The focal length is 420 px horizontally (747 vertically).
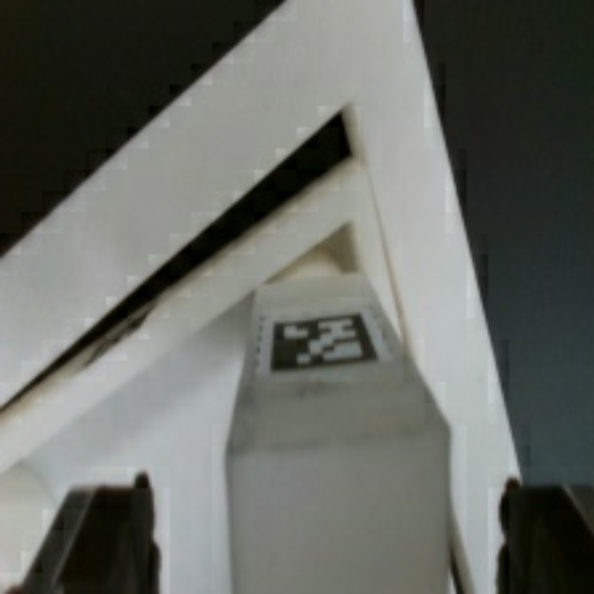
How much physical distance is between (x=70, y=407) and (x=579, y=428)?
0.172 m

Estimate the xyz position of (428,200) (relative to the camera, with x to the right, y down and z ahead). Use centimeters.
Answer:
(3.4, -1.4, 11.4)

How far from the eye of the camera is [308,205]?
11.3 cm

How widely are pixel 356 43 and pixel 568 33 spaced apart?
7.9 cm

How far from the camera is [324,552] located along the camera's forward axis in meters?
0.068

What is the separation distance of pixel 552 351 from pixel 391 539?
11.1cm

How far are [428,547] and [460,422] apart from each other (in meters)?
0.059

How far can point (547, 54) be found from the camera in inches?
5.39

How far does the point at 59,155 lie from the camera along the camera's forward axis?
0.137 metres

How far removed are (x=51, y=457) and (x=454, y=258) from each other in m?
0.139

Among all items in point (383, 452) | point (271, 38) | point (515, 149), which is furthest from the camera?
point (515, 149)

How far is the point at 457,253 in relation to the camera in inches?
4.57

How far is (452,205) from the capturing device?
114mm

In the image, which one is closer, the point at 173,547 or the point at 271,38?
the point at 271,38

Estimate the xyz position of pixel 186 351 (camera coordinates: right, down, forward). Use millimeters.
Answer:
(-39, 11, 144)

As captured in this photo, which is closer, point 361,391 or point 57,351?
point 361,391

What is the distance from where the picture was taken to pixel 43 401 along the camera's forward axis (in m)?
0.121

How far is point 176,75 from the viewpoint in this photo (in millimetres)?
135

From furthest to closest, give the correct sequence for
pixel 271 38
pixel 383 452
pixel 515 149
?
pixel 515 149 → pixel 271 38 → pixel 383 452

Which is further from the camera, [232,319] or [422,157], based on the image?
[232,319]

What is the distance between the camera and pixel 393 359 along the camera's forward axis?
0.076m

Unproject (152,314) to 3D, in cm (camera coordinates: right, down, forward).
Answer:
(-4.2, 0.3, 11.8)
